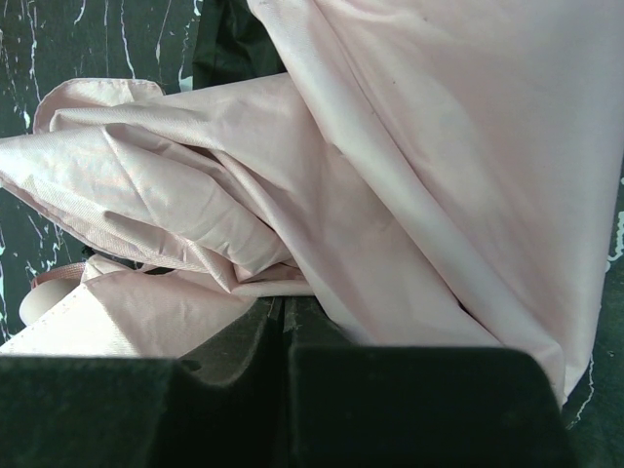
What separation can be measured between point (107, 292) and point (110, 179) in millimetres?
44

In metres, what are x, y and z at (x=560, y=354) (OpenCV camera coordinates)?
(0.070, 0.034, 0.119)

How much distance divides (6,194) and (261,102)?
0.746 ft

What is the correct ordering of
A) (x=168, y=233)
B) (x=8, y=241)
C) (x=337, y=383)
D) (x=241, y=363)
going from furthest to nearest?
(x=8, y=241) > (x=168, y=233) > (x=241, y=363) > (x=337, y=383)

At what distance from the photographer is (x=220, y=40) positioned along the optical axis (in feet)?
0.509

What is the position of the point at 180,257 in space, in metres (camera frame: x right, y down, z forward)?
(-0.044, 0.008, 0.140)

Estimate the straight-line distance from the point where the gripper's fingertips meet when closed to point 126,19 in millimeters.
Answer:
131

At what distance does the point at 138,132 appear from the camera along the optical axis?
127 mm

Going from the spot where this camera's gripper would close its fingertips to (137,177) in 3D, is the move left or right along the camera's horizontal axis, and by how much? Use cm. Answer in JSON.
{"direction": "left", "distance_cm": 4.1}

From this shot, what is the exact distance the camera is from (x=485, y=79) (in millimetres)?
112

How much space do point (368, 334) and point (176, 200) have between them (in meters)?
0.068

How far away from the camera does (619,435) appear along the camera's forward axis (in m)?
0.124

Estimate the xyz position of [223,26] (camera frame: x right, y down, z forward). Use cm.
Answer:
(-3.2, -7.5, 15.3)

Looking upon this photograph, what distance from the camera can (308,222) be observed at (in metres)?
0.126

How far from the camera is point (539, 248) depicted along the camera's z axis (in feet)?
0.380

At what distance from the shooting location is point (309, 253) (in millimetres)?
123

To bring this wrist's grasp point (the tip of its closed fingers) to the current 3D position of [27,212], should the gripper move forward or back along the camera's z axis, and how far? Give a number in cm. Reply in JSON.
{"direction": "forward", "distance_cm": 10.9}

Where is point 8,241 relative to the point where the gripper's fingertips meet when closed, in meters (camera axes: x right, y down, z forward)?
(-0.197, -0.014, 0.133)

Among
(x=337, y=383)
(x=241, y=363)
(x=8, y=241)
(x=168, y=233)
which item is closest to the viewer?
(x=337, y=383)

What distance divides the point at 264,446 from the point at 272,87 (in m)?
0.101

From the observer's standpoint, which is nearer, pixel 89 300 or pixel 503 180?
pixel 503 180

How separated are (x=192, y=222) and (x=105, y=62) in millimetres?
113

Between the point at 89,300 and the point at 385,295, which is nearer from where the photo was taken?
the point at 385,295

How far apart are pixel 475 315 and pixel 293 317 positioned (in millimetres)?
55

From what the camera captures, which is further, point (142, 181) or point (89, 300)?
point (89, 300)

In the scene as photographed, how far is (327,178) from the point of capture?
12.7 cm

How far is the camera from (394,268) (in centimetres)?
12.5
